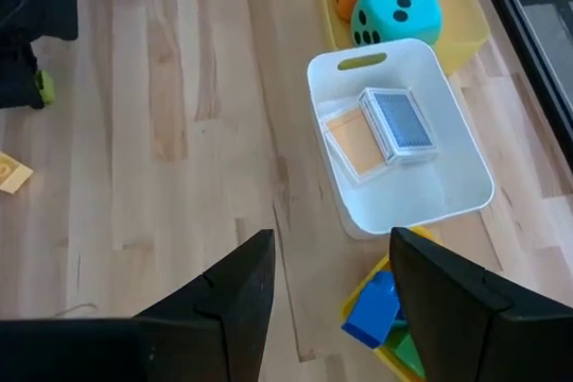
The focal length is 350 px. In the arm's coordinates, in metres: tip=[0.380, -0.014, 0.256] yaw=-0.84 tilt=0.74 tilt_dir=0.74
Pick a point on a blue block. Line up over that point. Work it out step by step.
Blue block: pixel (368, 324)
Where the gripper would land: (320, 301)
Offset right in the image ~ 0.035 m
Offset up in the image ~ -0.022 m
Image right, in the arm's axes = (cos(yaw), sin(yaw)) = (cos(-0.84), sin(-0.84)) = (0.667, -0.745)
Image up, in the arm's axes = (-sin(yaw), cos(yaw)) = (0.745, 0.667)
Move = offset right * image right + offset up * image up = 0.035 * (0.667, -0.745) + (-0.022) * (0.745, 0.667) = (0.007, -0.041) m
Goal = tip + move = (0.380, -0.014) + (0.007, -0.041) = (0.387, -0.055) m
Distance to move = sqrt(0.007**2 + (-0.041)**2) = 0.042 m
Lined up before moving (within 0.02 m)? 0.042 >= 0.02, so no
